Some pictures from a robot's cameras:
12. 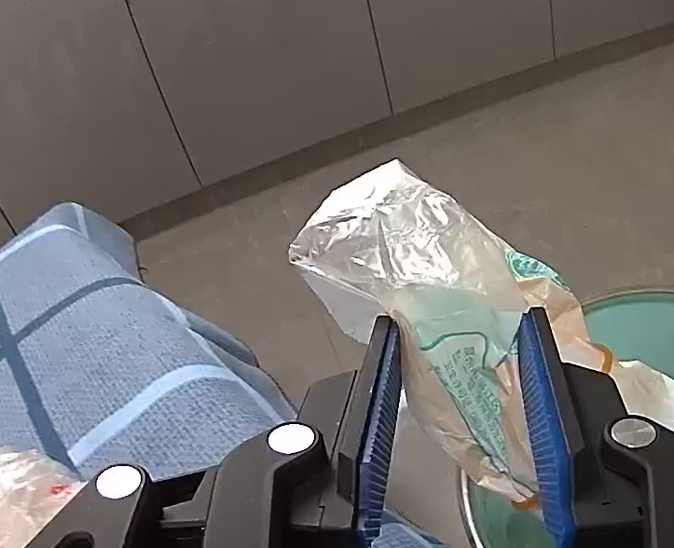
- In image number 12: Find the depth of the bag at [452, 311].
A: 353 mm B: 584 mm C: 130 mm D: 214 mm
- C
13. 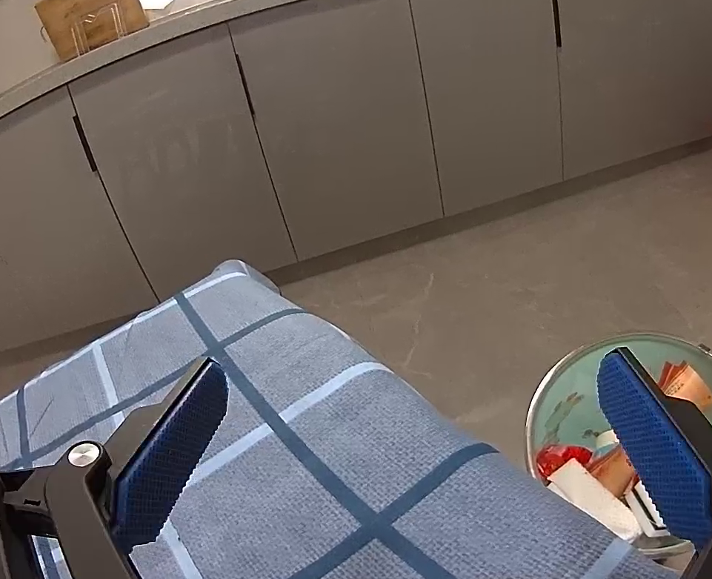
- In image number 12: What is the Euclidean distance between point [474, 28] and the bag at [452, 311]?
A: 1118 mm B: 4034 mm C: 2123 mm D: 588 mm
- A
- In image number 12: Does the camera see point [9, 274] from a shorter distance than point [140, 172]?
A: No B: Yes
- B
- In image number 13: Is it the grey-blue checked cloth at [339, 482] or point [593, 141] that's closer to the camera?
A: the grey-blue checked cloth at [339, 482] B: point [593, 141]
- A
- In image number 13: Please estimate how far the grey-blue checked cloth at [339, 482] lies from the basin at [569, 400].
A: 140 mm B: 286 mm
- B
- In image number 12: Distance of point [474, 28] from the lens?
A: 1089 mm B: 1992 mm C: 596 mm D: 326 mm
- A
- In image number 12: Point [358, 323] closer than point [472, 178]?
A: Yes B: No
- A
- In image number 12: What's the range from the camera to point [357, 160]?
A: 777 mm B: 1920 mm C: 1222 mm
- C
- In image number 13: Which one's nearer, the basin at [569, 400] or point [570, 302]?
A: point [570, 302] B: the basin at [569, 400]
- B
